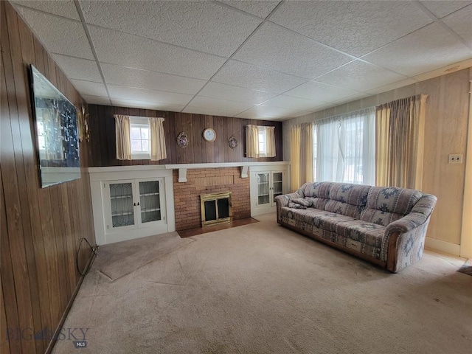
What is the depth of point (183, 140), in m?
4.215
